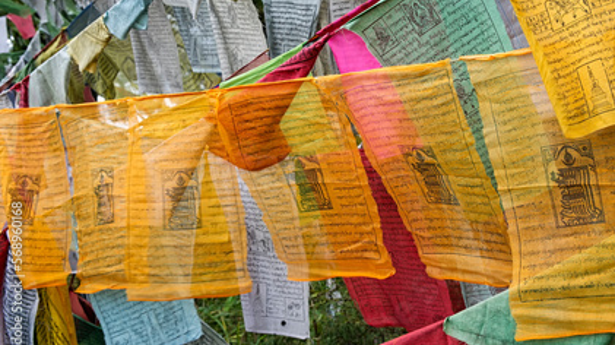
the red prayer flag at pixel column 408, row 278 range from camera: 52 in
